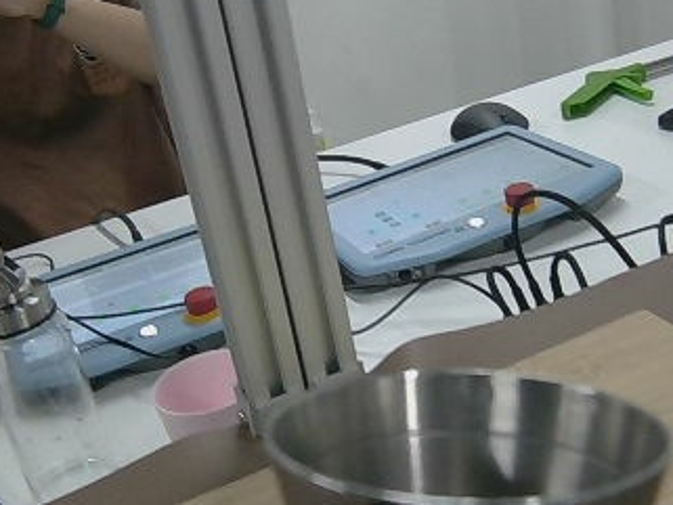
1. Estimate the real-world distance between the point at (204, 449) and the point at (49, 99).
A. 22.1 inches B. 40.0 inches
B
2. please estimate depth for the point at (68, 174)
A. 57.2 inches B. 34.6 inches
A
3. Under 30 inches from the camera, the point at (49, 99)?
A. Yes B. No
B
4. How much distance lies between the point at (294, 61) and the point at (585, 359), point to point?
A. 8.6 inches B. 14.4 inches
A
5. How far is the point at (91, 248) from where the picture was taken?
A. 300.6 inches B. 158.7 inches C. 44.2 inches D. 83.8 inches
C
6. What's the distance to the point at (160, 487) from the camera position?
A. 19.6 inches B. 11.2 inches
A
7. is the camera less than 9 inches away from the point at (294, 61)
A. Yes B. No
B
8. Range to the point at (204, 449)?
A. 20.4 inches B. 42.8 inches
A
